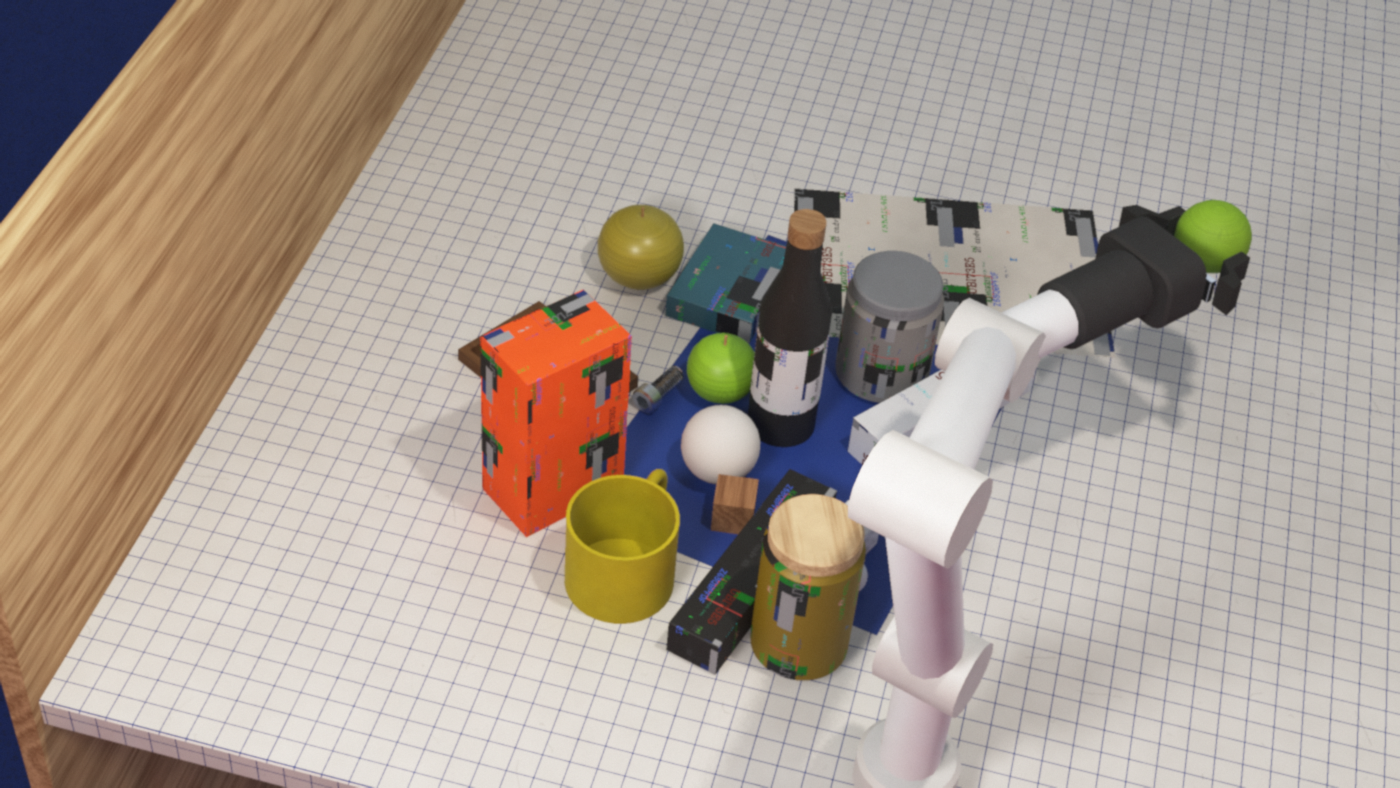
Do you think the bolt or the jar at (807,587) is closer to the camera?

the jar

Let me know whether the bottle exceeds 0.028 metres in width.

yes

